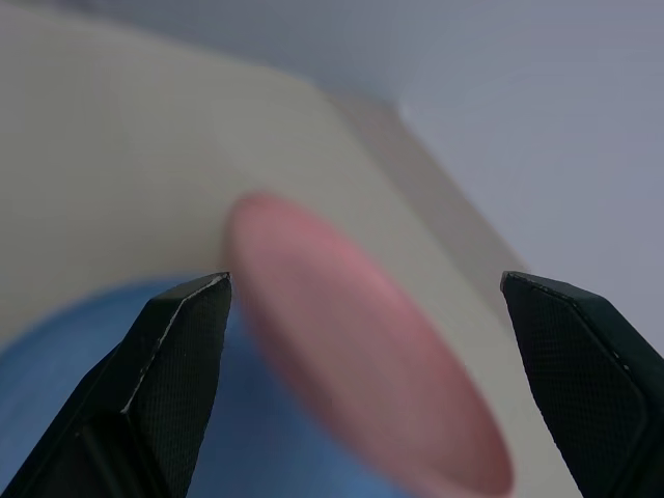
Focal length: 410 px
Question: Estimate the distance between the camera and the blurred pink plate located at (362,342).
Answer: 9.9 inches.

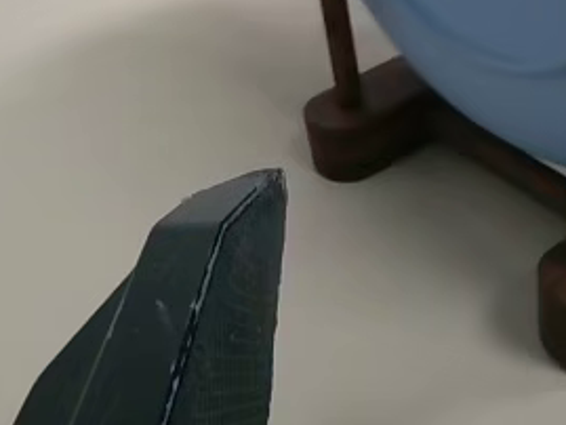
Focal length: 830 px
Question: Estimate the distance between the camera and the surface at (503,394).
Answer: 6.5 inches.

